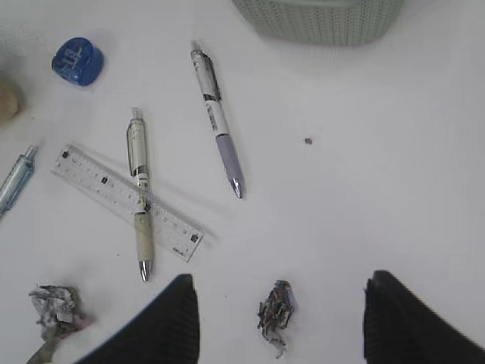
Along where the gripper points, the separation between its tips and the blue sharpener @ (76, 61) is 30.3 centimetres.
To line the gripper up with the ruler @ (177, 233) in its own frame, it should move 7.6 centimetres left and 9.4 centimetres down.
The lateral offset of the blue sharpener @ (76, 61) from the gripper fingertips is 17.2 centimetres left.
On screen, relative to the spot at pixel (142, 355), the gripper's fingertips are higher.
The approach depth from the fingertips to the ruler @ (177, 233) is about 19.7 centimetres.
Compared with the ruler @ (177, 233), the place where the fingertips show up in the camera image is lower.
